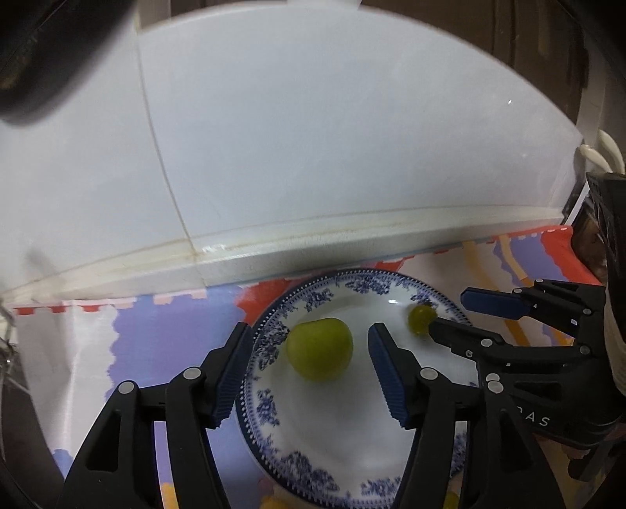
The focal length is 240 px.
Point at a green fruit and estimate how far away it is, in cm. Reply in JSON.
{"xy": [320, 345], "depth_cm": 15.2}
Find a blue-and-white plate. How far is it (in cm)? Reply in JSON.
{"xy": [329, 441], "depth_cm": 14.1}
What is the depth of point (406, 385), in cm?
7.2
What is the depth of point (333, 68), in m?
0.121
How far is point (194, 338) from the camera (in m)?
0.195
